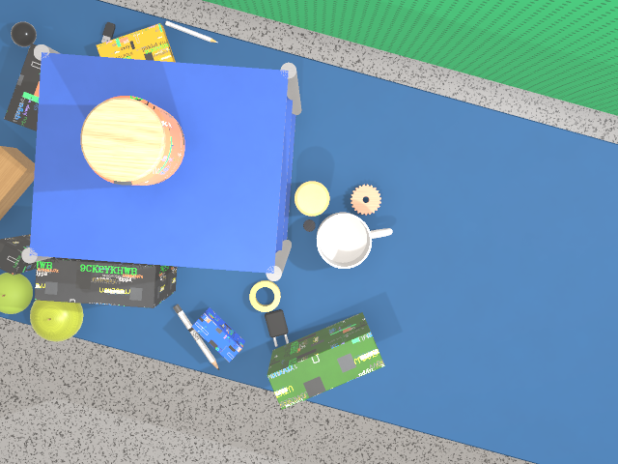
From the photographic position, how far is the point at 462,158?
154.5 centimetres

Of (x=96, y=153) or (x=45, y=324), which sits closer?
(x=96, y=153)

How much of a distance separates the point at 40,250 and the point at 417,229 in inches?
27.65

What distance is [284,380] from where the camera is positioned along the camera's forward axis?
4.426ft

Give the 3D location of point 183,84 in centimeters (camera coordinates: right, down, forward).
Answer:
(-13.6, -16.0, 102.4)

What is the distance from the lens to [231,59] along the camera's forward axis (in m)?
1.538

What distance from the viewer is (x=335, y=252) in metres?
1.549

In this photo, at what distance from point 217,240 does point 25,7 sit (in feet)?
2.378

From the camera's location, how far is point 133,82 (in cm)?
102.4

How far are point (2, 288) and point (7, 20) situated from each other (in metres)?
0.436

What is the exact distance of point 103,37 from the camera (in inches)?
60.26

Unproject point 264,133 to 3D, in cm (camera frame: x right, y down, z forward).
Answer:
(-4.9, -10.7, 102.7)

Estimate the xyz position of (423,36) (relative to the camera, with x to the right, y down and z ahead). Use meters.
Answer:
(0.253, -0.432, 2.076)

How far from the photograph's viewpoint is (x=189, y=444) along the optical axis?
246.3cm

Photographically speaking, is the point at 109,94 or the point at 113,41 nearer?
the point at 109,94

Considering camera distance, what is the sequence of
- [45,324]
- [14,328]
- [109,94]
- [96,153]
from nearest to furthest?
1. [96,153]
2. [109,94]
3. [45,324]
4. [14,328]

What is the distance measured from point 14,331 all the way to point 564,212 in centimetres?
152.1

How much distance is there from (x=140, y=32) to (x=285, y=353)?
560mm

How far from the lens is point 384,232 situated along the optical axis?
1.479 m

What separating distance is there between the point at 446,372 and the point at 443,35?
0.790 meters

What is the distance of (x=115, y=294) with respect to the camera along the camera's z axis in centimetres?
133.7

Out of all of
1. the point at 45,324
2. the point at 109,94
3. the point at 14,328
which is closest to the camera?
the point at 109,94

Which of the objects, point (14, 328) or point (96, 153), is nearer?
point (96, 153)
